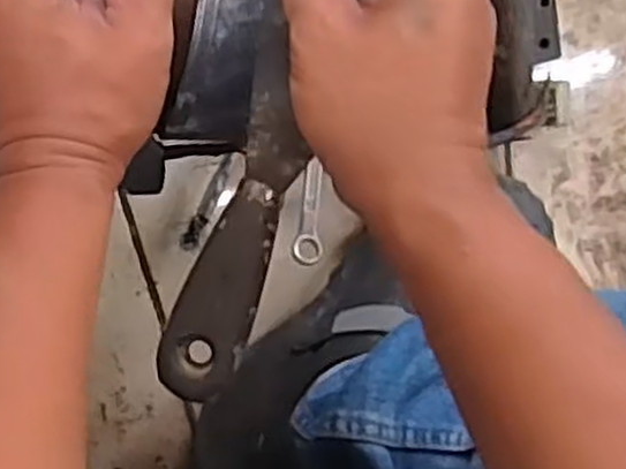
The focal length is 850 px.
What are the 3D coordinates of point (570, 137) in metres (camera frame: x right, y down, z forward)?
(0.172, -0.073, 0.679)

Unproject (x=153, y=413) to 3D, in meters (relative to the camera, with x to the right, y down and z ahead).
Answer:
(-0.114, 0.124, 0.604)

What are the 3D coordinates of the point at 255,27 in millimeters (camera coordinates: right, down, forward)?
(-24, -85, 346)

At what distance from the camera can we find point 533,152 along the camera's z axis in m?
0.667

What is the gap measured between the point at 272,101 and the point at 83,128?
0.265 feet

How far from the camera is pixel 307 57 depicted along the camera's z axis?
0.308 meters

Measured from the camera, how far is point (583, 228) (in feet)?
2.277

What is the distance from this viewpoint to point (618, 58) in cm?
67.8

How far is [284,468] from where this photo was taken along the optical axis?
51.8 cm

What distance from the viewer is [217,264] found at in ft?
1.099

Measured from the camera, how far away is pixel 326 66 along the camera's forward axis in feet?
0.998

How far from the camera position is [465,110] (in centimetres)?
31.1

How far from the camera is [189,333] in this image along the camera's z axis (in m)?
0.338
